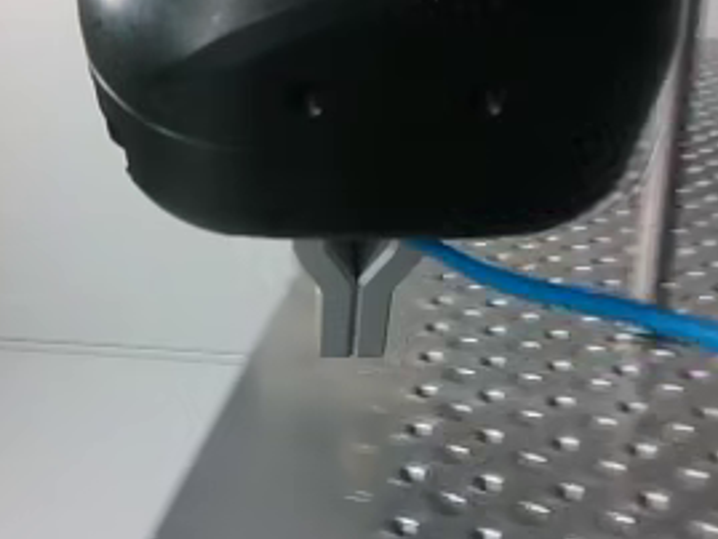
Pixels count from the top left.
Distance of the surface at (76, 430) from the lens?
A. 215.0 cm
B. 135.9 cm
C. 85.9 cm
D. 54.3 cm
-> B
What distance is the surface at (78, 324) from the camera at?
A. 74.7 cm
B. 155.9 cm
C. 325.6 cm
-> B
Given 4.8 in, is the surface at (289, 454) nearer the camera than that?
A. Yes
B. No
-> B
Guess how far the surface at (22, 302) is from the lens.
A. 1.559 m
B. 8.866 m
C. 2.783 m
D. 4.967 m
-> A
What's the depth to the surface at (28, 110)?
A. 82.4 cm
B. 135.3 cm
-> B
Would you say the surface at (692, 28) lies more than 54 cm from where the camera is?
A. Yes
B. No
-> B
